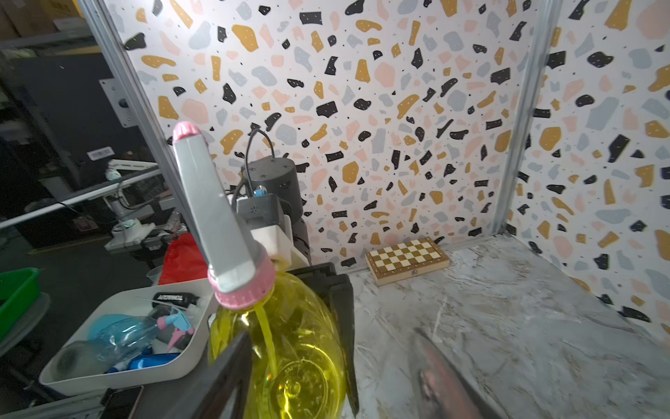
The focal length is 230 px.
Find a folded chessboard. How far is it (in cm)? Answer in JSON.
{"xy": [408, 258], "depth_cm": 76.5}
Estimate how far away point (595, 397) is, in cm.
44.0
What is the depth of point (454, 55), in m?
0.63
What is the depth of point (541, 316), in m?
0.58
